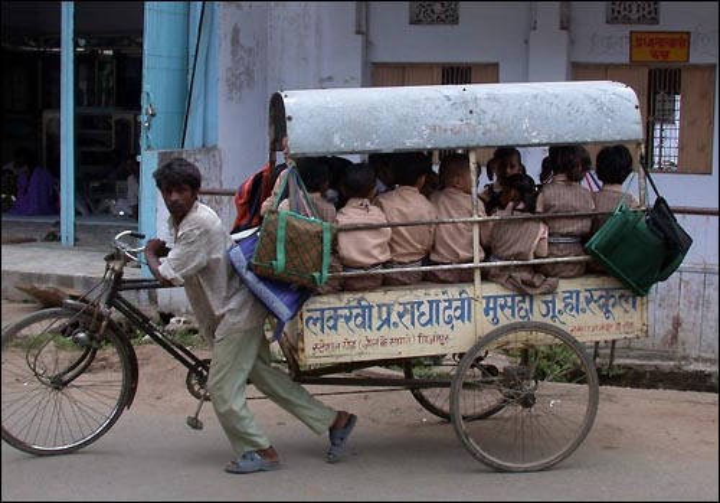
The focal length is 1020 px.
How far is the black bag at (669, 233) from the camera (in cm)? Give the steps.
Opposite edges: (658, 195), (671, 275)
Physical size: about 36.9 cm
Size in pixels = sqrt((671 - 658)^2 + (275 - 195)^2) = 81 px
Depth = focal length * physical size / size in pixels = 1020 * 36.9 / 81 = 464.7 cm
